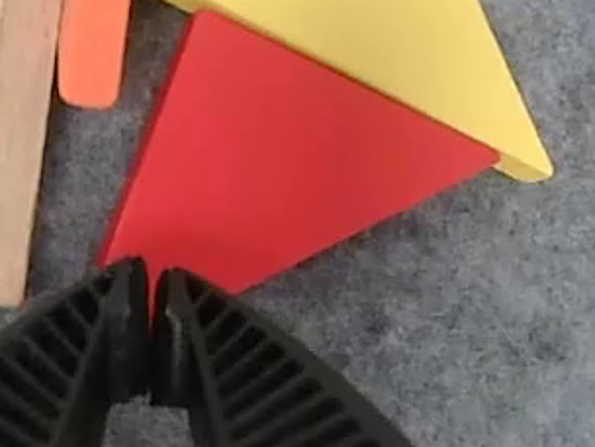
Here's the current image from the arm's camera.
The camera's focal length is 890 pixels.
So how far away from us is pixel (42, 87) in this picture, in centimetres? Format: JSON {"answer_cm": 14.5}
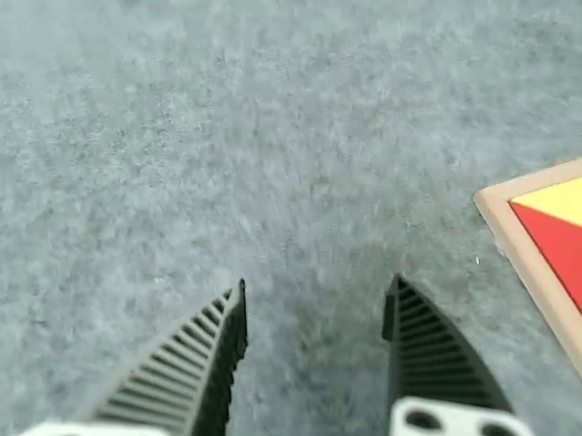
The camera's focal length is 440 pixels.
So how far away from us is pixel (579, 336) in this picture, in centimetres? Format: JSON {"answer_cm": 16.7}
